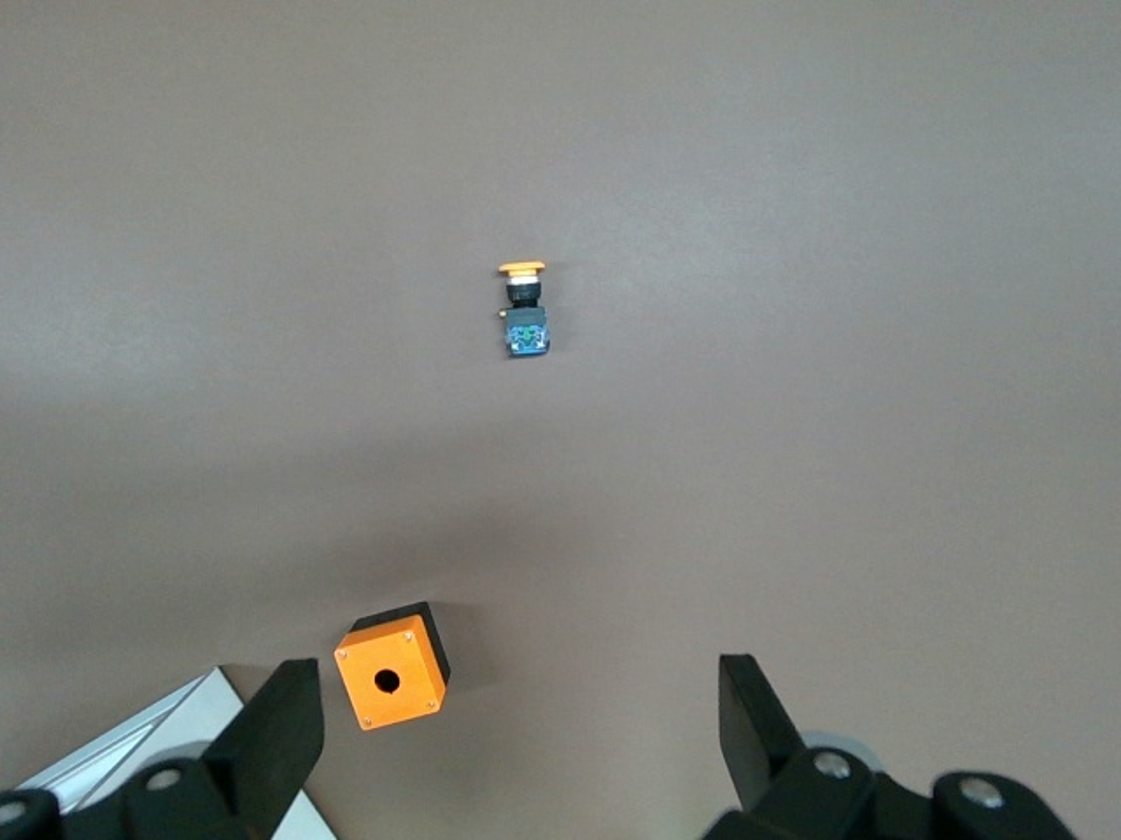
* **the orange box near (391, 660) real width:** 8.7 cm.
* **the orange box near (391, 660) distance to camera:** 57.3 cm.
